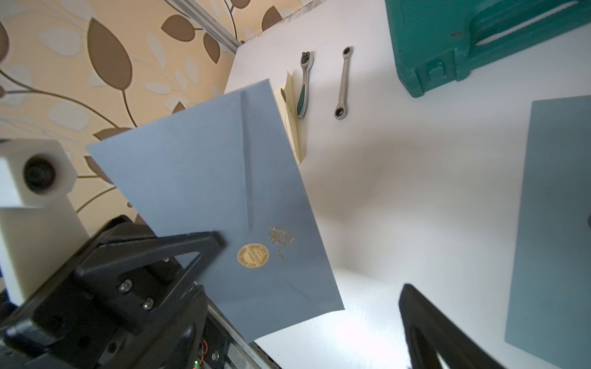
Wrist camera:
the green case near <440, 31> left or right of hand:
right
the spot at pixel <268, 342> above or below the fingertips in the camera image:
below
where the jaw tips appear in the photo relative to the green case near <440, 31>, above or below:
below
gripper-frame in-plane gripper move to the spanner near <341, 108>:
right by 0.069 metres and up by 0.033 metres
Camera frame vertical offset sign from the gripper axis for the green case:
up
